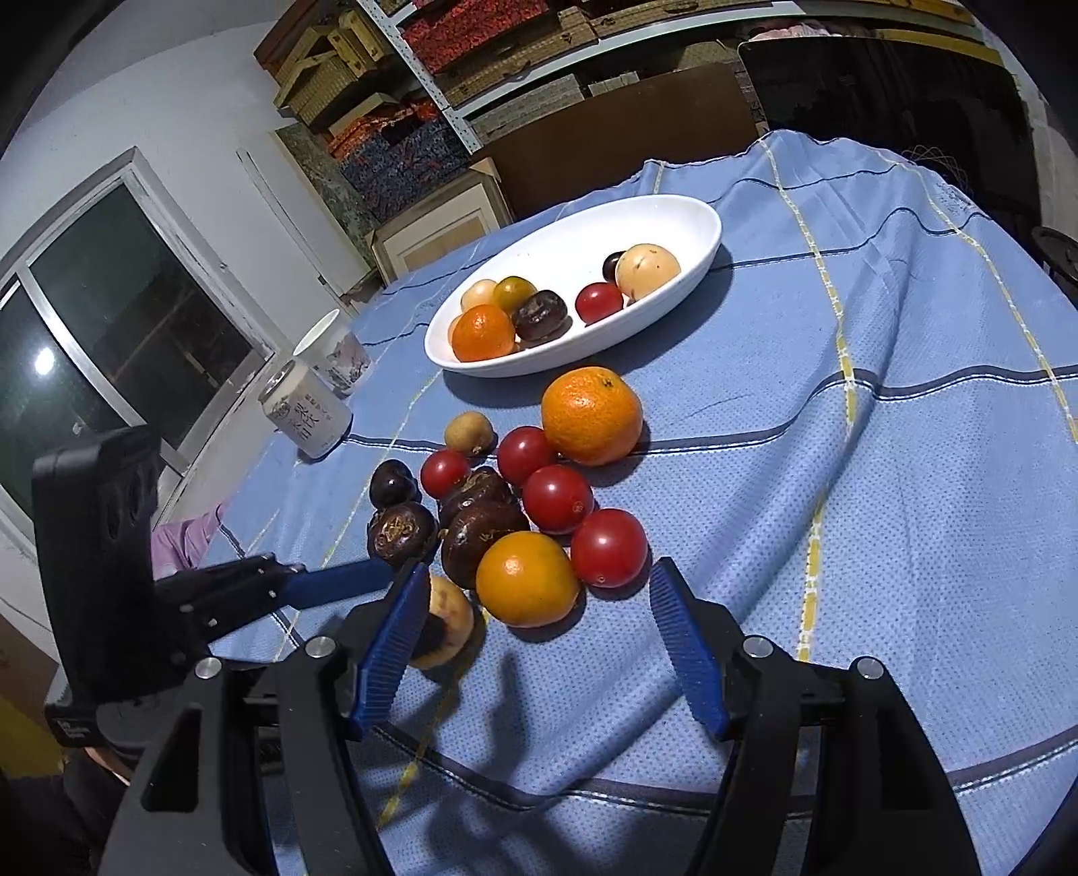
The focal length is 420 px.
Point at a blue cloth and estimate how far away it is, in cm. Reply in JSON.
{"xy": [876, 472], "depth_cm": 12.5}
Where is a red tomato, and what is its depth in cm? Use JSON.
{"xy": [610, 548], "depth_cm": 14.5}
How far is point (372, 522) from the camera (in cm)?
22.5
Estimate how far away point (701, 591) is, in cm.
12.7
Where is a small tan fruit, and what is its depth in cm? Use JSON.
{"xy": [467, 431], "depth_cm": 23.6}
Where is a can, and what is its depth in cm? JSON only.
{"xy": [303, 415], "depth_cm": 34.3}
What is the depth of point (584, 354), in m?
0.24
